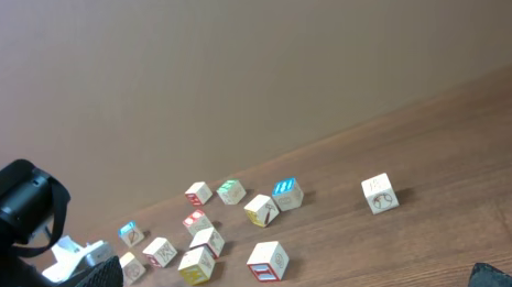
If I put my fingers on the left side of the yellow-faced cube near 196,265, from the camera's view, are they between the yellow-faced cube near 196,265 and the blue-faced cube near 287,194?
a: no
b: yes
a
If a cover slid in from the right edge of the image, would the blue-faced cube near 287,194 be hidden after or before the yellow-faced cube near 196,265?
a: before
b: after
a
